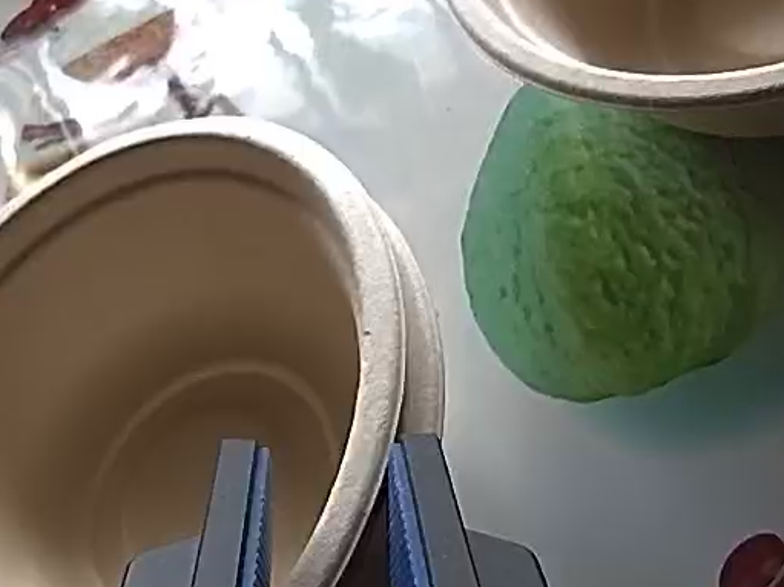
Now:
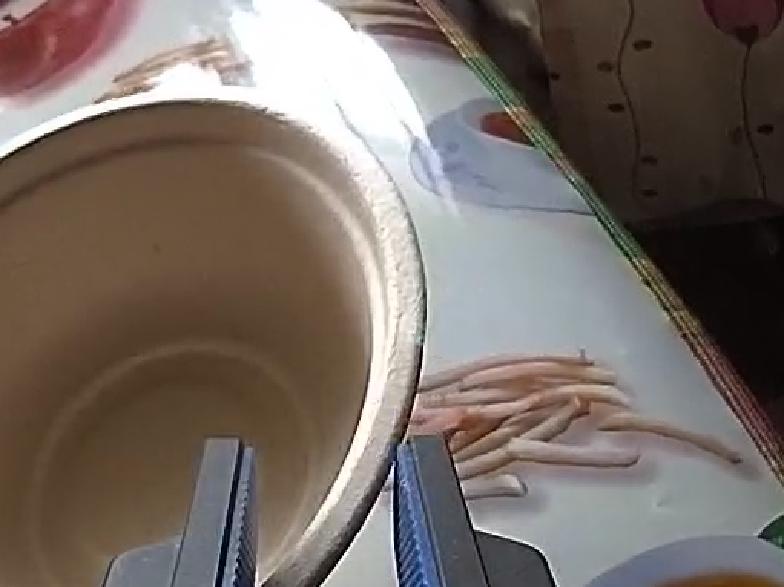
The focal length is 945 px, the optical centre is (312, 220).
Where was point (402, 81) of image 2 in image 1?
out of view
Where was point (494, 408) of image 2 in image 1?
out of view
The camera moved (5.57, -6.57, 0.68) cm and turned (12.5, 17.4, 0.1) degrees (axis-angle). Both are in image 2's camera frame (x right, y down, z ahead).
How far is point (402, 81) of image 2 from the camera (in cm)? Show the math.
Match in image 1: out of view, so can't triangulate
Depth: about 30.3 cm
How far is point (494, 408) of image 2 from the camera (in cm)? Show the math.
Match in image 1: out of view, so can't triangulate
Depth: about 21.0 cm
